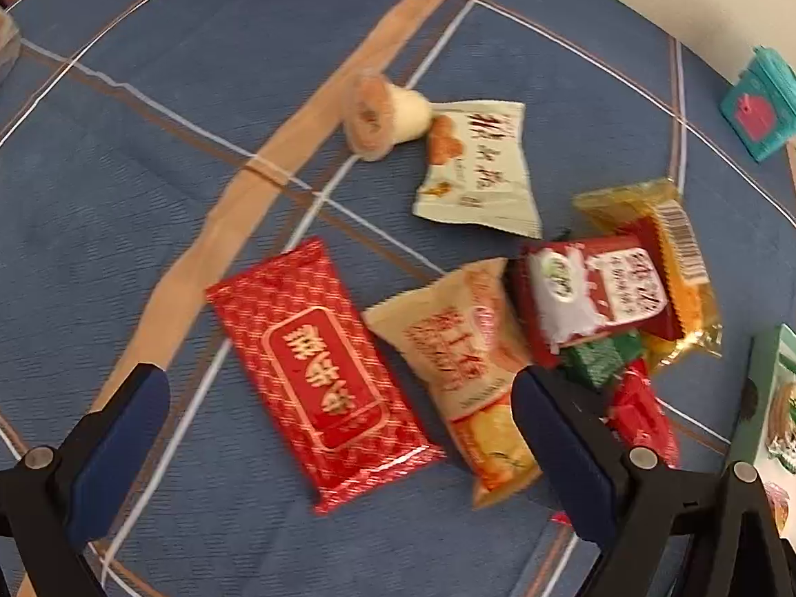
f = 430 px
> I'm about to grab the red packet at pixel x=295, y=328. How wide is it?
For the red packet at pixel x=295, y=328, the width is 0.053 m.
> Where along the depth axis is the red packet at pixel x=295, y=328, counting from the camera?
The red packet at pixel x=295, y=328 appears at a camera distance of 0.182 m.
